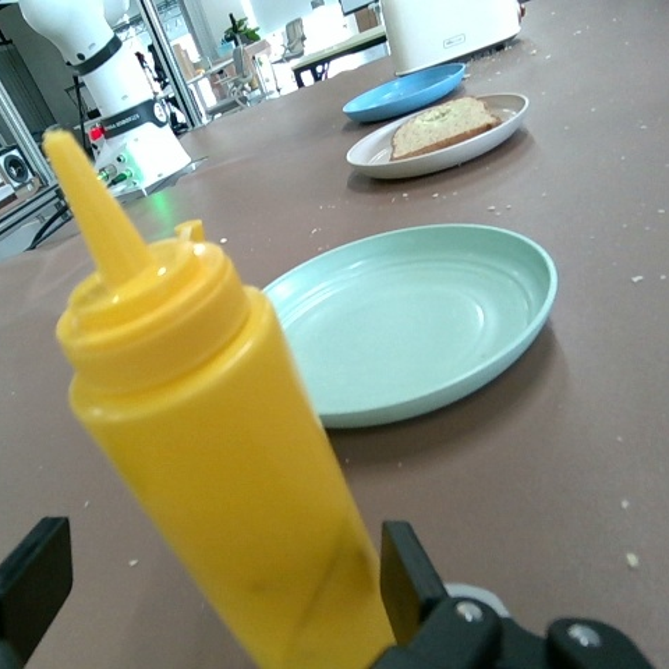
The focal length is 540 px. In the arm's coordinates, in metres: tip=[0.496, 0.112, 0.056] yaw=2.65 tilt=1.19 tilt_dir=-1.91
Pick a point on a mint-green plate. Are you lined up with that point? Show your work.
Mint-green plate: pixel (400, 321)
Where the gripper would land if lowered vertically: (299, 639)
Gap right in the image ≈ 0.080 m
Gap up in the image ≈ 0.183 m
Image right, in the arm's axes = (cos(yaw), sin(yaw)) = (cos(2.65), sin(2.65)) = (-0.882, 0.472)
Image up, in the arm's axes = (-sin(yaw), cos(yaw)) = (-0.472, -0.882)
Move = gap right · image right + gap up · image up = 0.080 · (-0.882, 0.472) + 0.183 · (-0.472, -0.882) = (-0.157, -0.124) m
Target = tip + move = (0.496, 0.112) + (-0.157, -0.124) = (0.339, -0.012) m
Length of the move = √((-0.157)² + (-0.124)²) = 0.200 m
Lined up (within 0.02 m)? 0.200 ≥ 0.02, so no
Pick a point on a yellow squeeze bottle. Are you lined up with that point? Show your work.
Yellow squeeze bottle: pixel (187, 390)
Where the gripper would land if lowered vertically: (299, 639)
Gap right in the image ≈ 0.025 m, ignoring height (the point only appears left of the landing spot because of the viewpoint)
Gap up in the image ≈ -0.034 m, ignoring height (the point only appears above the landing spot because of the viewpoint)
Image right, in the arm's axes = (cos(yaw), sin(yaw)) = (cos(2.65), sin(2.65)) = (-0.882, 0.472)
Image up, in the arm's axes = (-sin(yaw), cos(yaw)) = (-0.472, -0.882)
Move = gap right · image right + gap up · image up = 0.025 · (-0.882, 0.472) + (-0.034) · (-0.472, -0.882) = (-0.006, 0.042) m
Target = tip + move = (0.496, 0.112) + (-0.006, 0.042) = (0.490, 0.154) m
Length of the move = √((-0.006)² + 0.042²) = 0.042 m
Lined up (within 0.02 m)? 0.042 ≥ 0.02, so no
